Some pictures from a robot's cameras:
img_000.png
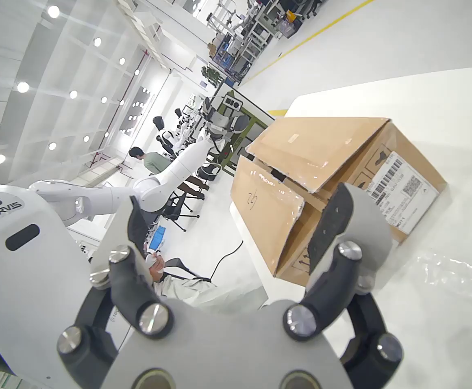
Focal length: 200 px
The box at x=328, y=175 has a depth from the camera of 23.5 cm.
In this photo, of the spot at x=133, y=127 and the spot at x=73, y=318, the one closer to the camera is the spot at x=73, y=318.
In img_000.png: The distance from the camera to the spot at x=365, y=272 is 7.5 cm.
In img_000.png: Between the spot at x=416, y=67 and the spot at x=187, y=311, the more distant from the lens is the spot at x=416, y=67.
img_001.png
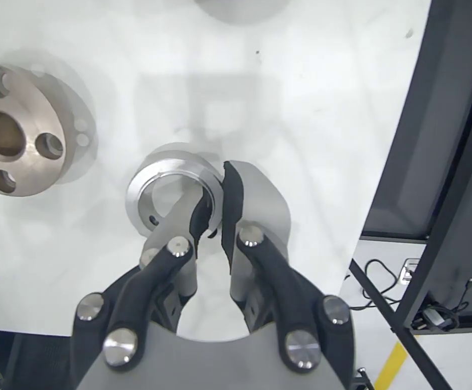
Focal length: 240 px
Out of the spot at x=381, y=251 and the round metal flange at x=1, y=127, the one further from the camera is the spot at x=381, y=251.
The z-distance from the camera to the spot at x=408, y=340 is 44.3 cm.
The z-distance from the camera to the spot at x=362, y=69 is 10.4 cm.
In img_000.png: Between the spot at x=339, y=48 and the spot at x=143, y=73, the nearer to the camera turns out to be the spot at x=339, y=48.
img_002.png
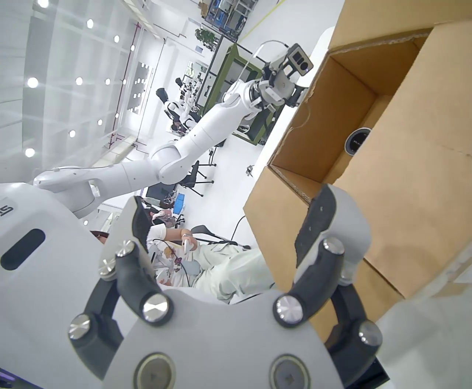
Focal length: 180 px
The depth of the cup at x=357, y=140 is 30.2 cm.
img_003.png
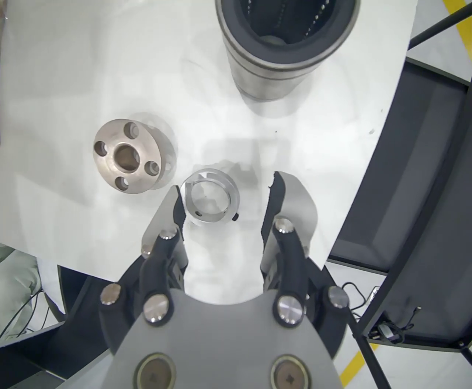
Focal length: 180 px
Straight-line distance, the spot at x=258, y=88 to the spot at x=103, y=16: 13.8 cm.
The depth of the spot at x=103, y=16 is 11.9 cm.
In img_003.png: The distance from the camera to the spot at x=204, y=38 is 11.9 cm.
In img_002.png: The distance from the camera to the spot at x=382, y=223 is 15.7 cm.
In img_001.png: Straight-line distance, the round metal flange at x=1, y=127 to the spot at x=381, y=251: 106.0 cm.
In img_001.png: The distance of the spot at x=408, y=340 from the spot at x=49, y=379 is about 71.7 cm.
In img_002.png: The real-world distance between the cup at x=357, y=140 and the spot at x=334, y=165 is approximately 11.5 cm.
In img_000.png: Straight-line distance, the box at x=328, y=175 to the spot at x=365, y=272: 17.9 cm.
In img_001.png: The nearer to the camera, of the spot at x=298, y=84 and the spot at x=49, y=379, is the spot at x=298, y=84.
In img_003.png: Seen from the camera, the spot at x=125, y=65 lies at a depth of 12.9 cm.
